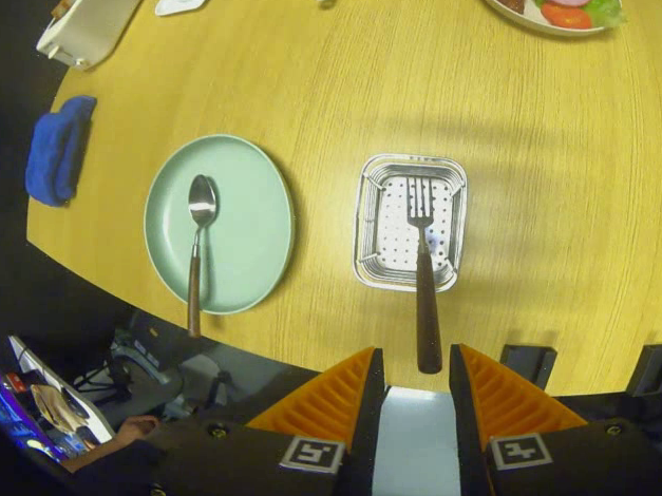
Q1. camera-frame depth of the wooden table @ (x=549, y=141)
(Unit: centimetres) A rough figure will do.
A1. approx. 27 centimetres

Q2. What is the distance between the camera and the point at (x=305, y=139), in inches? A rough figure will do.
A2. approx. 14 inches

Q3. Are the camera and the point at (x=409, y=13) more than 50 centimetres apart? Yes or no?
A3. no

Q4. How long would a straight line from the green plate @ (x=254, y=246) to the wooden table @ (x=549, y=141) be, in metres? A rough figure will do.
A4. approx. 0.33 metres

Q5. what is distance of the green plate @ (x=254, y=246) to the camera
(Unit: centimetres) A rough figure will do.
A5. approx. 37 centimetres

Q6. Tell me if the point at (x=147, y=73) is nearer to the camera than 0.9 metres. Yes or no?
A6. yes

